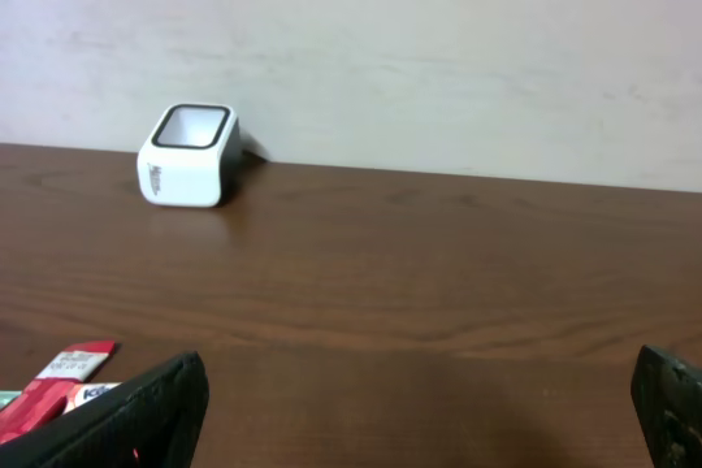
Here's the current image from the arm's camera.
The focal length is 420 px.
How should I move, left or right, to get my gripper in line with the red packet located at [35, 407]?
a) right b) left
b) left
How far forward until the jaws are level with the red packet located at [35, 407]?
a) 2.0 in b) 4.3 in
b) 4.3 in
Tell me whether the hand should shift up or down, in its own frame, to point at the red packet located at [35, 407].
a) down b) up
a) down
